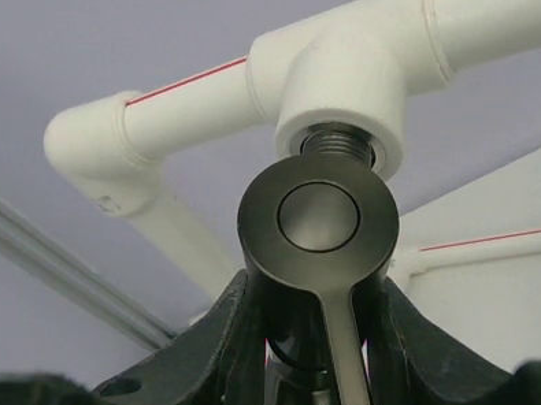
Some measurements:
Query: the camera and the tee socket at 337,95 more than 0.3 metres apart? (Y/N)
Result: N
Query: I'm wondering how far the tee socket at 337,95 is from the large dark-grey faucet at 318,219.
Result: ~0.048 metres
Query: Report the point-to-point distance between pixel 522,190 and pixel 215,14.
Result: ~0.365 metres
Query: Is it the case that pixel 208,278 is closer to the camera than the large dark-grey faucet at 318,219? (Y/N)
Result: N
